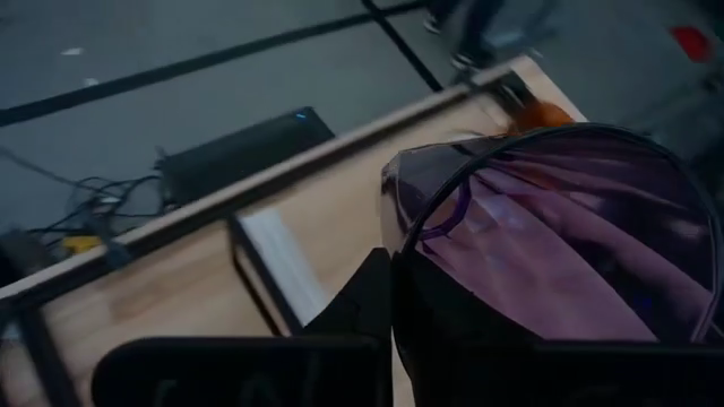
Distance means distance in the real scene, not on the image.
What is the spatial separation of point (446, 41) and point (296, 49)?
0.928 m

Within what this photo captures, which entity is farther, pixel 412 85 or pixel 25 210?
pixel 412 85

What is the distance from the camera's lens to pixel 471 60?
7.048ft

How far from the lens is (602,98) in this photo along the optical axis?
223.7cm

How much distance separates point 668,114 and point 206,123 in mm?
2773

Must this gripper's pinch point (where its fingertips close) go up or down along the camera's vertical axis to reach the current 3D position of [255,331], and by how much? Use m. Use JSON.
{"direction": "down", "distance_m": 0.148}

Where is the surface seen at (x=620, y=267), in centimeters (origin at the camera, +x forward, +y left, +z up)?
(12.6, -8.9, -2.1)

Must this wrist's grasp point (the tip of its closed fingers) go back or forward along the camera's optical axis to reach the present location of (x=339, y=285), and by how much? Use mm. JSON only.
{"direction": "forward", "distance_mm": 279}

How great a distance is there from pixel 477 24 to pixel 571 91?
0.701 metres

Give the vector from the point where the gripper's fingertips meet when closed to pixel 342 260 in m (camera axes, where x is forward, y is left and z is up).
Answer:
(0.291, 0.034, -0.039)

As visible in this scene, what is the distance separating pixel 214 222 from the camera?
1.751ft

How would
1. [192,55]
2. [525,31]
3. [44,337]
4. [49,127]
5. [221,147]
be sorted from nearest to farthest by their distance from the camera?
1. [44,337]
2. [221,147]
3. [49,127]
4. [192,55]
5. [525,31]

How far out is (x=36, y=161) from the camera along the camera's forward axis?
54.55 inches

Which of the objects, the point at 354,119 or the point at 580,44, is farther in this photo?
the point at 580,44

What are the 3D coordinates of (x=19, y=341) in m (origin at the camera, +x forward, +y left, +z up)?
(0.412, 0.391, -0.153)

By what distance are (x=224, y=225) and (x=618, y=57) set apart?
293.1cm

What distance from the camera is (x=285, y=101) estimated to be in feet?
5.807

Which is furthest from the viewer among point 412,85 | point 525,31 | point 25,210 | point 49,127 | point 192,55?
point 525,31

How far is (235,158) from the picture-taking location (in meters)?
0.994

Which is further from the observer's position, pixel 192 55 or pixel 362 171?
pixel 192 55

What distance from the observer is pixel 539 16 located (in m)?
2.419

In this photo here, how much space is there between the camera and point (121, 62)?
5.374ft

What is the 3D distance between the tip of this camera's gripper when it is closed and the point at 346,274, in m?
0.293

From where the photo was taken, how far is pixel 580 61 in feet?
7.668

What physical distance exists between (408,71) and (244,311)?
1861 millimetres

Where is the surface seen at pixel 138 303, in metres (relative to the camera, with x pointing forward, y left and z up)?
(0.467, 0.290, -0.124)
